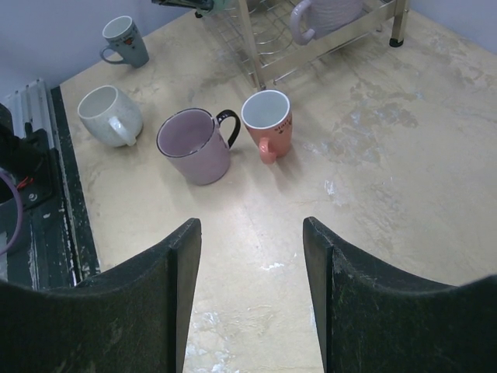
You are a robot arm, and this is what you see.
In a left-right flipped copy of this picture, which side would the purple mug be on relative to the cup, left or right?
Right
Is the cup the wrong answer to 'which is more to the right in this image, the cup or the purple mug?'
No
